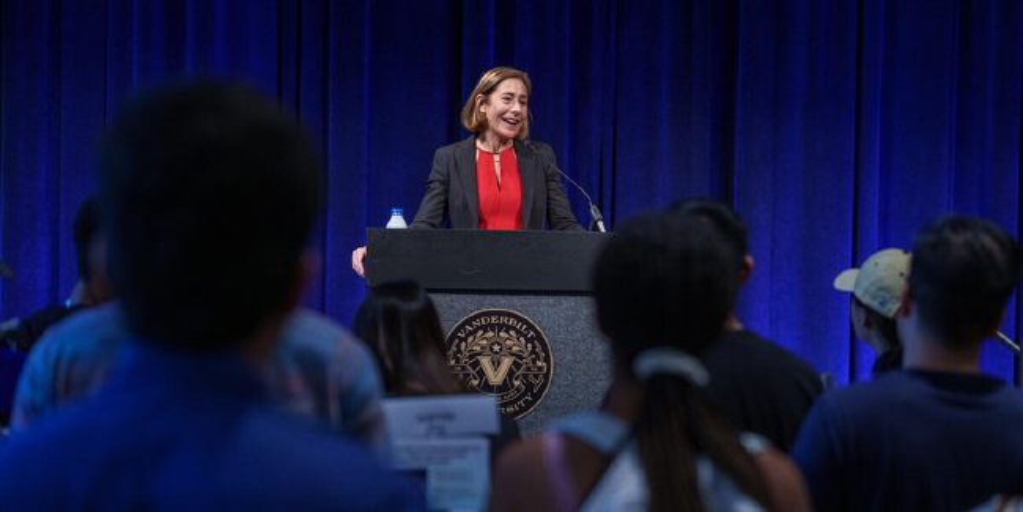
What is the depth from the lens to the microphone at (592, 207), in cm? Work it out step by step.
Opposite edges: (530, 140), (600, 232)
Real span across the view ≈ 32.4 cm
Span in pixels = √((600 − 530)² + (232 − 140)²) = 116 px
Focal length ≈ 3530 px
Depth = focal length × real span ÷ span in pixels = 3530 × 32.4 ÷ 116 = 986.0 cm
